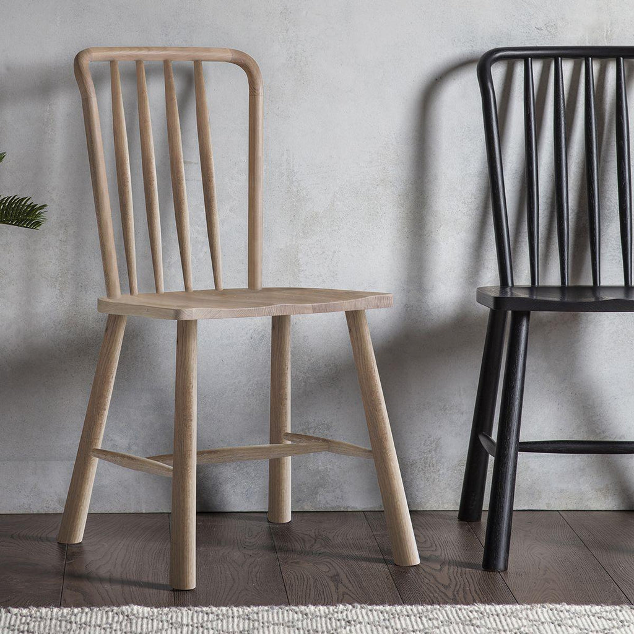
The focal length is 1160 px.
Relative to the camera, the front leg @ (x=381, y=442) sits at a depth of 1.88 m.
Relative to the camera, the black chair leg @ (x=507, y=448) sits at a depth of 1.88 m.
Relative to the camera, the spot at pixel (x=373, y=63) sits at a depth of 2.10 m.
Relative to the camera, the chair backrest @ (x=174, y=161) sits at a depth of 2.01 m.
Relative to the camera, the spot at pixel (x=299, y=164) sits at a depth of 2.10 m.
